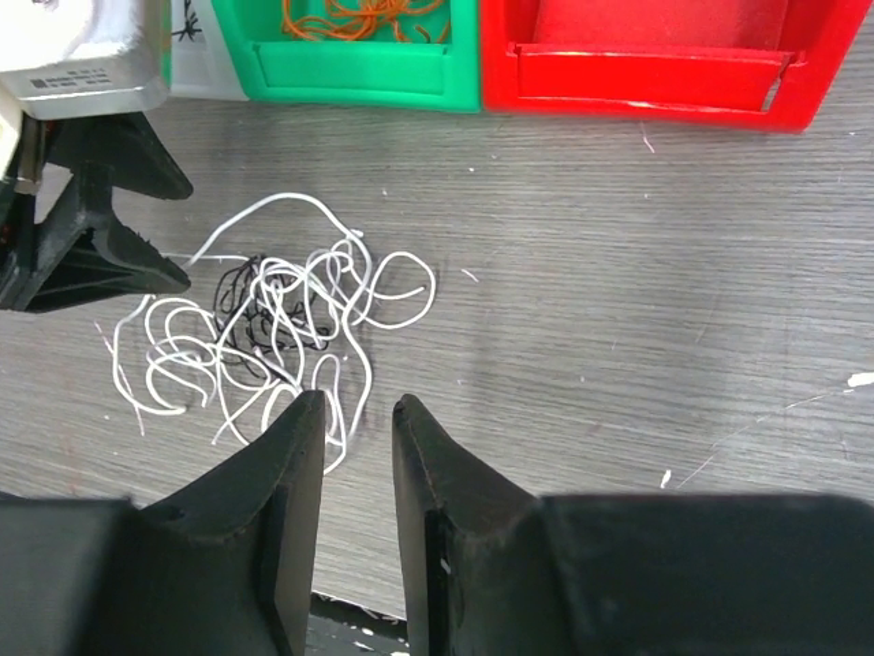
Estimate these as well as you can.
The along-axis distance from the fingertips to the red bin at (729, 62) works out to 5 inches.
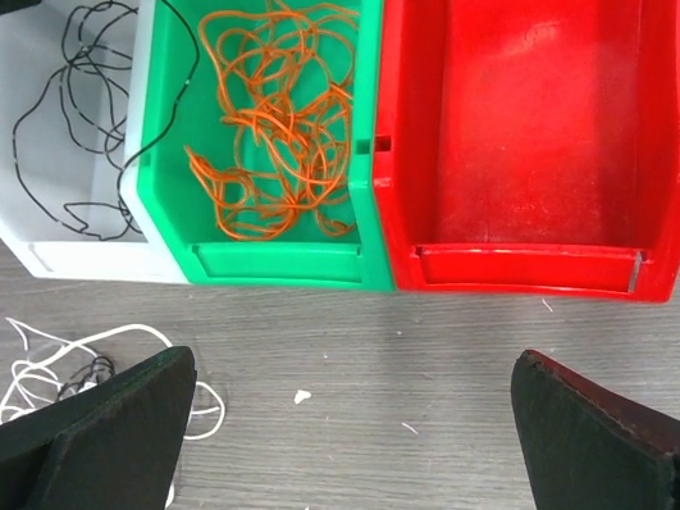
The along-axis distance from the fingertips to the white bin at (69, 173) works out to 8 inches.
